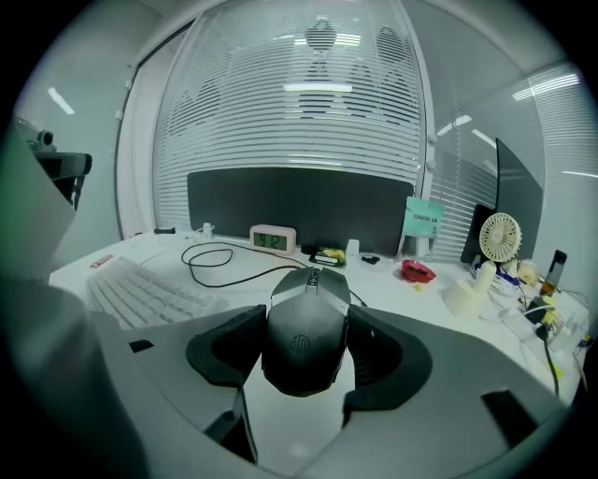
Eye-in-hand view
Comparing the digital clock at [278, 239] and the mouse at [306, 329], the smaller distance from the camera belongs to the mouse.
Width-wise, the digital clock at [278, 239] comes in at 7.9 centimetres.
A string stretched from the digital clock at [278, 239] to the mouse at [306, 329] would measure 34.2 centimetres.
